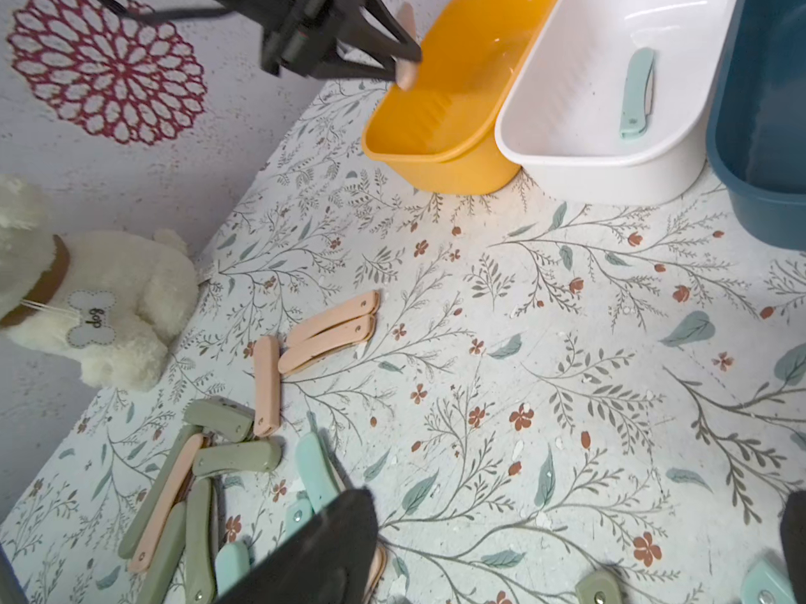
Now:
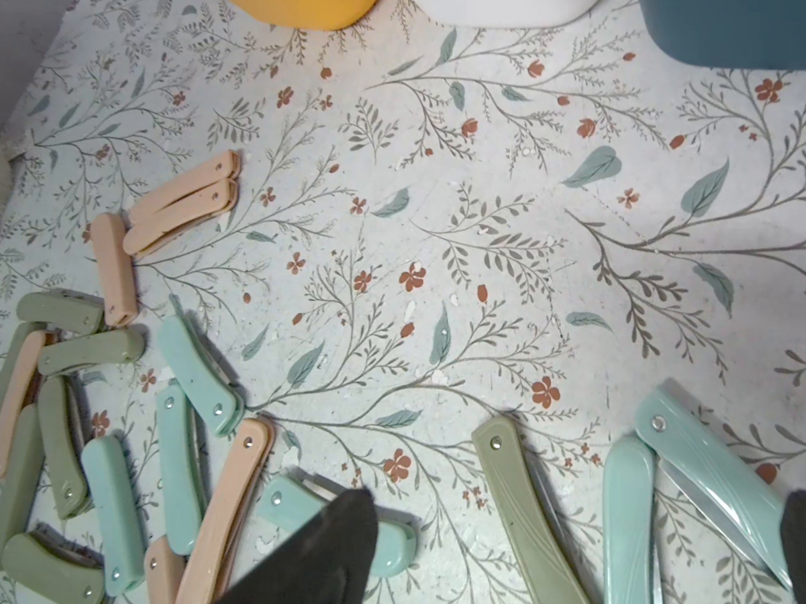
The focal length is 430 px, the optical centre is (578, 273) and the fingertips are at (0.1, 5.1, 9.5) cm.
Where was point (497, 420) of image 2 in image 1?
[600, 574]
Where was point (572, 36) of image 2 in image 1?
[667, 214]
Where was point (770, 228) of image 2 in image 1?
out of view
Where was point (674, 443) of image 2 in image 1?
out of view
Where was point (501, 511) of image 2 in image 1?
out of view
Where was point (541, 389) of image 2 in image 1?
[643, 545]
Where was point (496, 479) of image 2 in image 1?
out of view
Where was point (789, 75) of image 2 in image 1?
out of view
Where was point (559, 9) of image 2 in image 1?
[656, 194]
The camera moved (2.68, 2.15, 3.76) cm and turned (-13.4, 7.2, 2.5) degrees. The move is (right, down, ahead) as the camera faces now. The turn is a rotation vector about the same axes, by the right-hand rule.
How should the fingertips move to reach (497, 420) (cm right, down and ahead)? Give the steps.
Match in image 1: (600, 574)
Lens distortion: small
Corrected for the turn = (600, 574) rotated by (13.4, -7.2, -2.5) degrees = (556, 443)
Shift in x = 556 − 497 = 59 px
Pixels from centre = 556 − 578 = -22 px
Depth = (focal length × move right − pixels from centre × move ahead) ÷ shift = (430 × 2.68 − (-22) × 3.76) ÷ 59 = (1152.4 − (-82.72)) ÷ 59 = 1235.12 ÷ 59 = 20.9 cm
Right of the camera ≈ -3.9 cm
Down from the camera ≈ 6.6 cm
From the fingertips = (right, down, depth) − fingertips = (-3.9, 6.6, 20.9) − (0.1, 5.1, 9.5) = (-4.0, 1.5, 11.4) cm
Between the fingers? no
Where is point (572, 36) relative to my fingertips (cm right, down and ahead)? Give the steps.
Match in image 1: (667, 214)
Lens distortion: small, but non-square pixels can throw off triangulation
Estimated depth ≈ 26.8 cm
Right of the camera ≈ -0.4 cm
Down from the camera ≈ -13.8 cm
From the fingertips = (right, down, depth) − fingertips = (-0.4, -13.8, 26.8) − (0.1, 5.1, 9.5) = (-0.5, -18.9, 17.3) cm
Between the fingers? no
